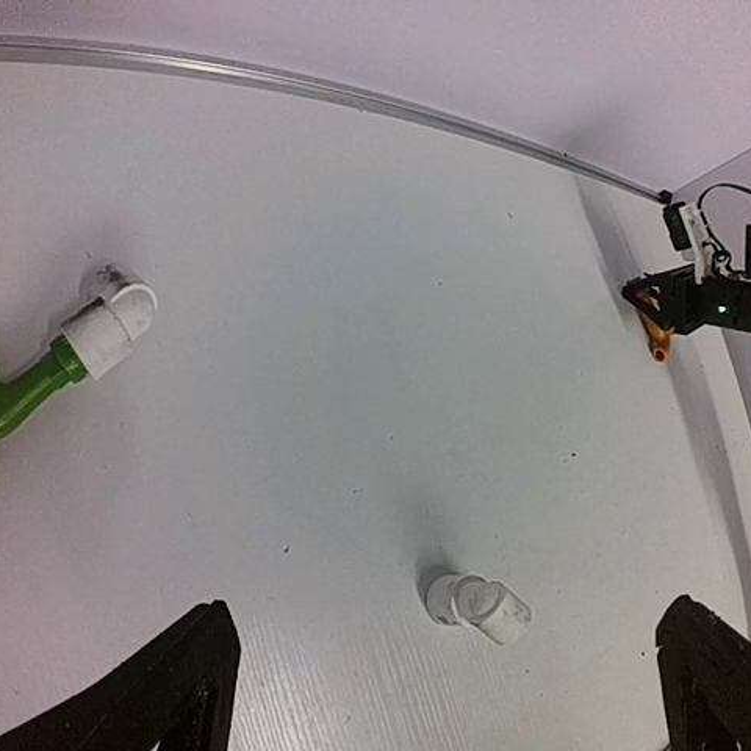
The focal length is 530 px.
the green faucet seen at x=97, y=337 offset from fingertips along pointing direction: 15.5 cm.
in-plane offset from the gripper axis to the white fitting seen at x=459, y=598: Right: 0.2 cm and down: 19.1 cm.
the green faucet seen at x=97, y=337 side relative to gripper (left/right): Left.
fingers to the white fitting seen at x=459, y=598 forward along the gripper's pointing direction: 16.8 cm.
